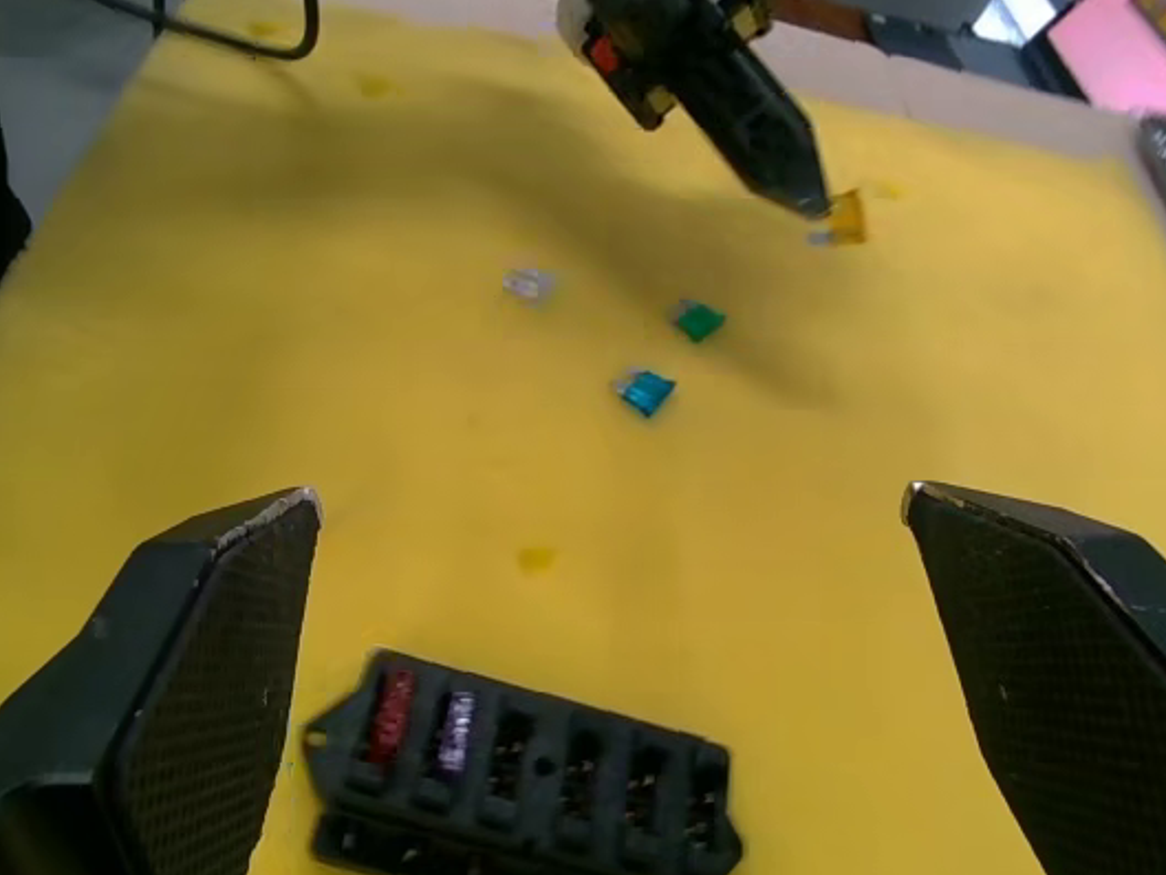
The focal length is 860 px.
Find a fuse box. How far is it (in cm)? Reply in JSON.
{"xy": [527, 801], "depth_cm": 18.6}
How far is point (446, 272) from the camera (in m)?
0.316
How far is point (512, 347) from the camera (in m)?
0.300
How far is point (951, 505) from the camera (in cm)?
9.5
